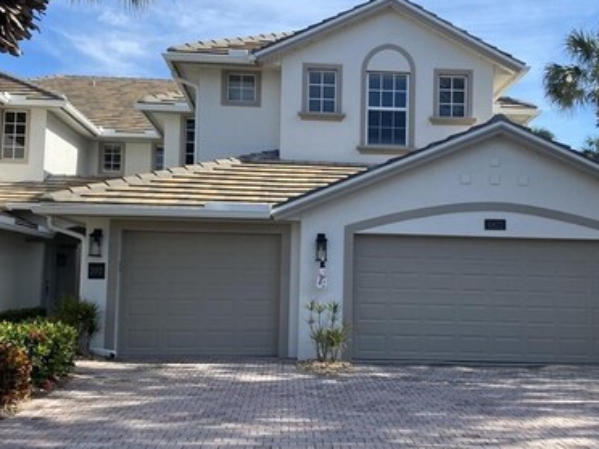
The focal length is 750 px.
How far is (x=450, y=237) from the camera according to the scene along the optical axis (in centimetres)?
1342

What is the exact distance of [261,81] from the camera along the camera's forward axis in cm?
1786

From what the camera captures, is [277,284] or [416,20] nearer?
[277,284]

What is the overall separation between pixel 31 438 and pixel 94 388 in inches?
112

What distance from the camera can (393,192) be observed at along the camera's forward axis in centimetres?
1347

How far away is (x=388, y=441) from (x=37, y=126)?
15.2 meters

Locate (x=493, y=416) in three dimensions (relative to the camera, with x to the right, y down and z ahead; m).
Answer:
(2.32, 2.29, 8.76)

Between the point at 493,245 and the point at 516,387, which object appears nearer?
the point at 516,387

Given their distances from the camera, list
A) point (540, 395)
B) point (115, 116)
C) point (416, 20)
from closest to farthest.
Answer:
point (540, 395), point (416, 20), point (115, 116)

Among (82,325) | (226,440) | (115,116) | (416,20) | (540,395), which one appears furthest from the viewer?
(115,116)

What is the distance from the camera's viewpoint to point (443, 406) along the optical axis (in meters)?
9.31

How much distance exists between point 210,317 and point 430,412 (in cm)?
594

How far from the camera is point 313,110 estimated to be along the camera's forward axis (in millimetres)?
16987

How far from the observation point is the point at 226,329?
13.8 metres

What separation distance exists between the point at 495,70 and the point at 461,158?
4799mm

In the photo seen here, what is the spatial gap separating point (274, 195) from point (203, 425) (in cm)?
662

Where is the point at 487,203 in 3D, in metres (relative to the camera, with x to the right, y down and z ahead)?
(3.41, -0.38, 13.38)

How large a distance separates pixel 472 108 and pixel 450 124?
0.73 meters

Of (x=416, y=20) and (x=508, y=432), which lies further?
(x=416, y=20)

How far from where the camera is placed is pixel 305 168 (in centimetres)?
1619

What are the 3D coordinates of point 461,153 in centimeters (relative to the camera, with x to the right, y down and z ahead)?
(295, -129, 1344)

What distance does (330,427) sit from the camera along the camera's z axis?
8.13 metres

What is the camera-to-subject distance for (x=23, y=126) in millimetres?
19932
